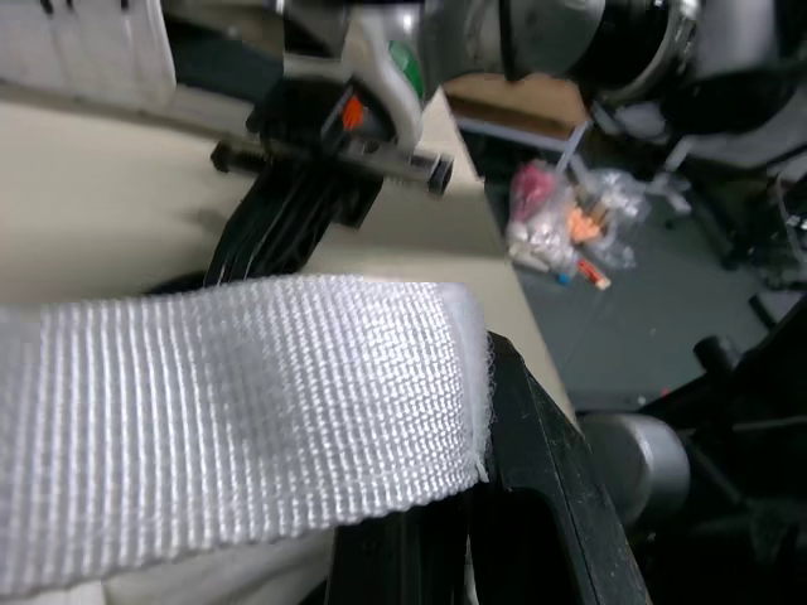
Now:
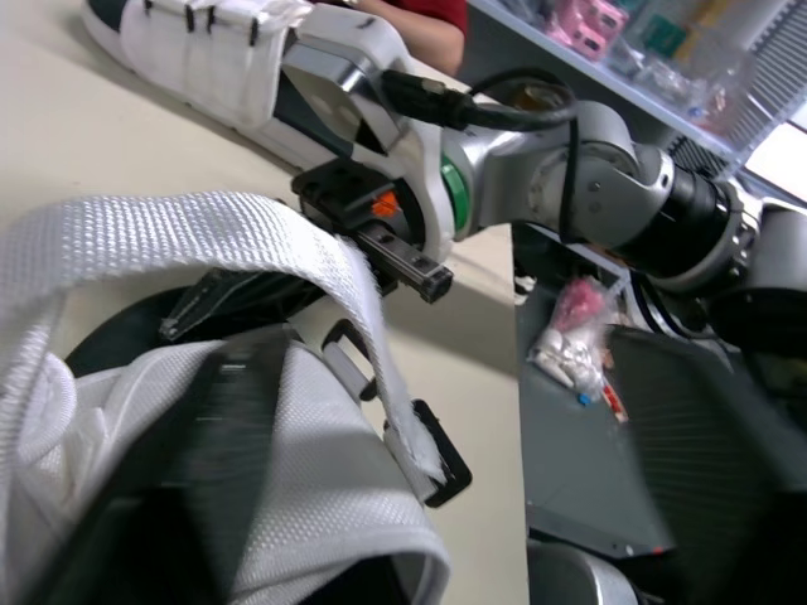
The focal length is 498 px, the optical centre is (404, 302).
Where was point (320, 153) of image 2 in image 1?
[240, 107]
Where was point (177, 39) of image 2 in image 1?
[37, 28]
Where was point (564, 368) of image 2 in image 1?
[536, 255]
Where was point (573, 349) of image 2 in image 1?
[539, 234]
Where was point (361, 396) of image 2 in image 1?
hidden
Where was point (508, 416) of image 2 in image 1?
[521, 311]
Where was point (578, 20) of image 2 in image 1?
out of view
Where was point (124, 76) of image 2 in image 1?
out of view
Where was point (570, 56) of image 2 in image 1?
out of view
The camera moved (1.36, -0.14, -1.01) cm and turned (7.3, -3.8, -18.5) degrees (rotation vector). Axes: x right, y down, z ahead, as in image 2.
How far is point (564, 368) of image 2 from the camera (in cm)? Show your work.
Match in image 1: (536, 255)
Lens distortion: small
Corrected for the turn = (536, 255) rotated by (-7.3, 3.8, 18.5) degrees = (570, 368)
Shift in x = 570 - 564 = 6 px, too small to triangulate
Depth by eye ≈ 145.1 cm
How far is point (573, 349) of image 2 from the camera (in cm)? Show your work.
Match in image 1: (539, 234)
Lens distortion: small
Corrected for the turn = (539, 234) rotated by (-7.3, 3.8, 18.5) degrees = (579, 348)
Shift in x = 579 - 573 = 6 px, too small to triangulate
Depth by eye ≈ 147.9 cm
